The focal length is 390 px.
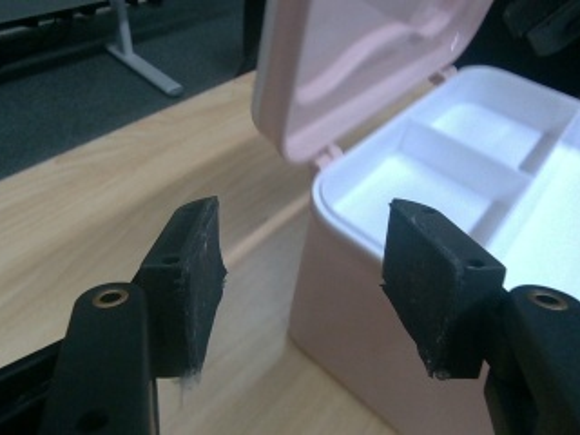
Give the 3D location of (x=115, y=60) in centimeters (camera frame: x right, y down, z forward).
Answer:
(-78.3, -70.2, 171.2)

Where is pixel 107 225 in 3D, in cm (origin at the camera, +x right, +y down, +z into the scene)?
(-15.0, 0.7, 31.5)

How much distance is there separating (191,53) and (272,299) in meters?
1.826

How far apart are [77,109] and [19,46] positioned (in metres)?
0.620

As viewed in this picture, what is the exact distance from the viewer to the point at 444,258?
0.255ft

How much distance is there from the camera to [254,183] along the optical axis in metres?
0.372

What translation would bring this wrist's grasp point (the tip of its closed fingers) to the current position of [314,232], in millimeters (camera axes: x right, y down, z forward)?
(8, 0, 70)

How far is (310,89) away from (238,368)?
17.7 cm

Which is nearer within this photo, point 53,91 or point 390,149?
point 390,149

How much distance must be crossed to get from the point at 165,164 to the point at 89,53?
1.719m

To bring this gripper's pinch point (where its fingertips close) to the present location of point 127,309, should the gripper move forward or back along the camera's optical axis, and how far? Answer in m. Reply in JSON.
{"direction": "back", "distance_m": 0.049}

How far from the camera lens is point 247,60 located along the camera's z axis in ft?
4.870

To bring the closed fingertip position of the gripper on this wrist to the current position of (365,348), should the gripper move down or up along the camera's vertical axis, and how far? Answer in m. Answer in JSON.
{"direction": "down", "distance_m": 0.061}

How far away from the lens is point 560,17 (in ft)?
0.863

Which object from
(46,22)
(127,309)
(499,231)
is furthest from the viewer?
(46,22)

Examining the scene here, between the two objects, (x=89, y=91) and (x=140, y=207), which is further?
(x=89, y=91)

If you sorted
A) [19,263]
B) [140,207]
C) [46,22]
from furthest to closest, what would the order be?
[46,22]
[140,207]
[19,263]

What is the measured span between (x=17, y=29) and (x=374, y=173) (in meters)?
2.185

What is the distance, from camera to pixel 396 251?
0.099 m

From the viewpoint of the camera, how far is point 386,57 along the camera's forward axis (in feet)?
0.727

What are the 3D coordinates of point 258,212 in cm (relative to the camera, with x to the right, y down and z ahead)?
(-2.9, -0.4, 34.7)

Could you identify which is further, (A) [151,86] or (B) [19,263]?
(A) [151,86]

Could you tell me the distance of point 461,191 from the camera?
0.243 m

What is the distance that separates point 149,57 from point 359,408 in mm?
1890

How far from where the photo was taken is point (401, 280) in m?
0.096

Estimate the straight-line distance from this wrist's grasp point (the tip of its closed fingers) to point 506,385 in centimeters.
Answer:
5.9

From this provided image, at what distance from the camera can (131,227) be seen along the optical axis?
317mm
